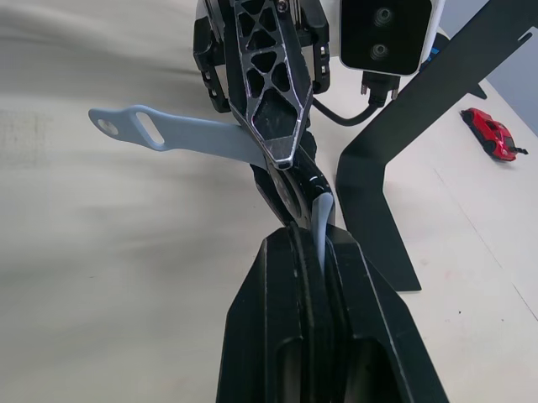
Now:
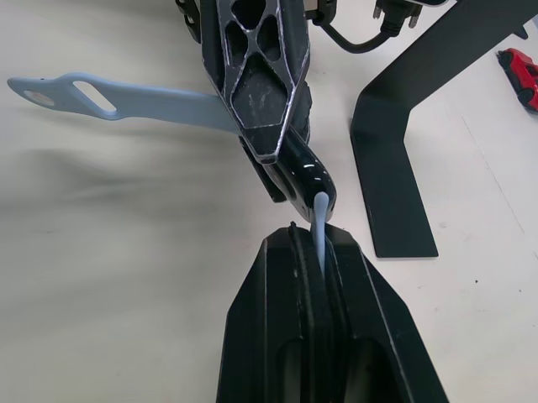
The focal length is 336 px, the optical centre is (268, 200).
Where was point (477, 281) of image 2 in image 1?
[460, 312]
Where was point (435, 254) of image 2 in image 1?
[418, 288]
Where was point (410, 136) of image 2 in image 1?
[388, 187]
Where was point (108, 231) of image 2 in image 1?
[139, 273]
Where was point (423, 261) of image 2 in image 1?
[407, 294]
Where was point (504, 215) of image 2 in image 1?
[481, 252]
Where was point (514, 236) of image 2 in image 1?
[492, 270]
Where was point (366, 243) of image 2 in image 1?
hidden
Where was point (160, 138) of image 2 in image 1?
[178, 198]
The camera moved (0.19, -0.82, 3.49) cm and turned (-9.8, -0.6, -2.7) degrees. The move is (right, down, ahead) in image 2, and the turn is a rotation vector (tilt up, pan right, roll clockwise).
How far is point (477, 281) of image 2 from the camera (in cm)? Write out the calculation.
Same point in image 1: (460, 312)
Lens distortion: small
With the camera's turn undone = (460, 312) rotated by (9.8, 0.6, 2.7) degrees = (452, 260)
Parallax in x = 452 - 477 = -25 px
Pixels from centre = 452 - 268 = 184 px
Depth = (focal length * move right - pixels from centre * move ahead) / parallax = (336 * 0.19 - 184 * 3.49) / (-25) = (63.84 - 642.16) / (-25) = -578.32 / (-25) = 23.1 cm
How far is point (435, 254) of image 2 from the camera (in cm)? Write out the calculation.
Same point in image 1: (418, 288)
Lens distortion: small
With the camera's turn undone = (418, 288) rotated by (9.8, 0.6, 2.7) degrees = (415, 236)
Parallax in x = 415 - 435 = -20 px
Pixels from centre = 415 - 268 = 147 px
Depth = (focal length * move right - pixels from centre * move ahead) / parallax = (336 * 0.19 - 147 * 3.49) / (-20) = (63.84 - 513.03) / (-20) = -449.19 / (-20) = 22.5 cm
